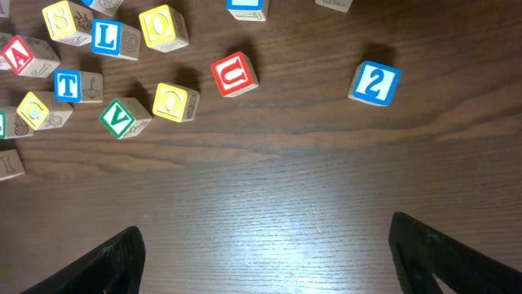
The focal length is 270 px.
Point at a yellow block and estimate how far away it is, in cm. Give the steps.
Location: (33, 111)
Opposite edges: (23, 101), (42, 121)
Apparent size = √((42 − 23)² + (121 − 101)²) = 28 px
Actual size ≈ 2.9 cm
Distance from the camera = focal length × actual size ÷ apparent size = 270 × 2.9 ÷ 28 = 28.0 cm
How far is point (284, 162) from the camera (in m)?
0.262
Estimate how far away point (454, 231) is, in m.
0.244
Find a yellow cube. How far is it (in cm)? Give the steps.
Location: (164, 28)
Opposite edges: (143, 35), (184, 23)
Apparent size = √((184 − 143)² + (35 − 23)²) = 43 px
Actual size ≈ 3.9 cm
Distance from the camera = focal length × actual size ÷ apparent size = 270 × 3.9 ÷ 43 = 24.5 cm
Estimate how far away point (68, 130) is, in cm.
30.1
